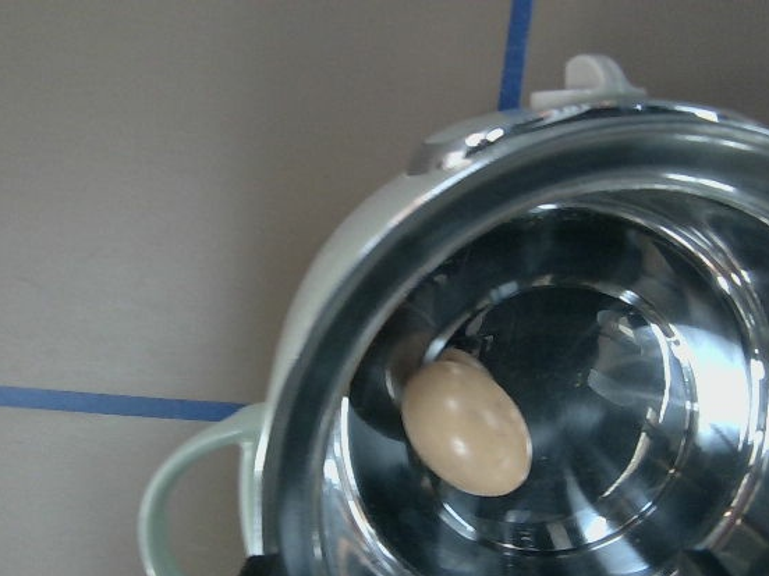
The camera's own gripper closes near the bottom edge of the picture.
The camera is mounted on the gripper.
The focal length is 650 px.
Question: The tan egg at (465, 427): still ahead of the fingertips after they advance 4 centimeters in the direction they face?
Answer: Yes.

